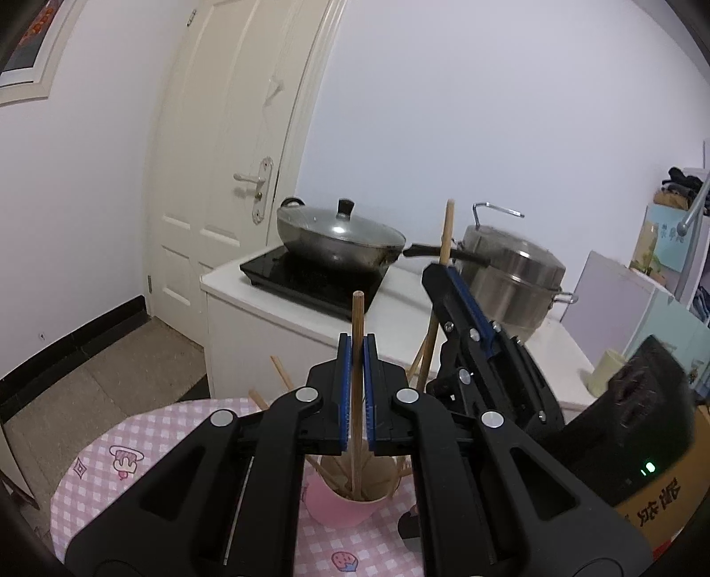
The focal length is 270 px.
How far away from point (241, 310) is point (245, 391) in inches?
8.85

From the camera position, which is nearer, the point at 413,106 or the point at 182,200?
the point at 413,106

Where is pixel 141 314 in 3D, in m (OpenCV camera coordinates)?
(-1.349, 0.258, 1.311)

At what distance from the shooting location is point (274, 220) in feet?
3.153

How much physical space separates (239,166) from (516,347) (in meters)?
1.071

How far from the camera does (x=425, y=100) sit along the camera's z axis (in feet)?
2.361

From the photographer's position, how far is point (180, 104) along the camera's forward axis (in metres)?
0.907

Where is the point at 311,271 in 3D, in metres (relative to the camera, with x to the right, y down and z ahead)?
(-0.101, -0.005, 0.601)

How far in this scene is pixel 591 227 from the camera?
27.17 inches

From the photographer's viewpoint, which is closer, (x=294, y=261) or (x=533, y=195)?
(x=294, y=261)

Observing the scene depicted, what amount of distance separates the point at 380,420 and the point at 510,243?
0.543 meters

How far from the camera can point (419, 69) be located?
687 mm

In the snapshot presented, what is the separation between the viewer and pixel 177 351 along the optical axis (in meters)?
1.204

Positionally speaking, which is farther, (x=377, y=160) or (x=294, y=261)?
(x=377, y=160)

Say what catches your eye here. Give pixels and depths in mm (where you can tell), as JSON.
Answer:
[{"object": "cream door", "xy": [231, 177], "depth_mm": 959}, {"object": "pink cup", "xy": [341, 505], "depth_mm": 178}, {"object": "wooden chopstick", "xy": [356, 355]}, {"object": "steel steamer pot", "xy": [514, 275], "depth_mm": 490}, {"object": "white counter", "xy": [399, 310], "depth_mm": 620}, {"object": "lidded wok", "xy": [339, 235]}]

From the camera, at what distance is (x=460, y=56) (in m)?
0.634

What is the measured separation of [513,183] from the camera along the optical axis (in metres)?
0.733

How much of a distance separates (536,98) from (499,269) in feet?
2.113
